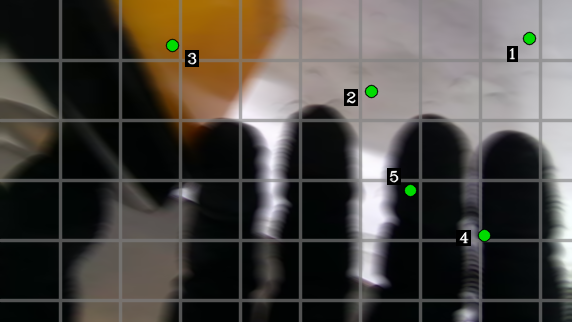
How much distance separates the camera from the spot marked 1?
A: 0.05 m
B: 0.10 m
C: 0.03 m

B

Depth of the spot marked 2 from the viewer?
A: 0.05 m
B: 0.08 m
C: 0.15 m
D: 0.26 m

C

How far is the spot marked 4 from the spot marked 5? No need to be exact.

0.02 m

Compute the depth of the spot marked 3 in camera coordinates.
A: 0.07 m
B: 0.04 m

A

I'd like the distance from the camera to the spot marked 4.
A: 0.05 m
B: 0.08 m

B

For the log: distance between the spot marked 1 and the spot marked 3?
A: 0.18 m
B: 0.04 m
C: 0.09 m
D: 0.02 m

C

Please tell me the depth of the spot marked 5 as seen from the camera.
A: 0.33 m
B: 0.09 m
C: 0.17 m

B

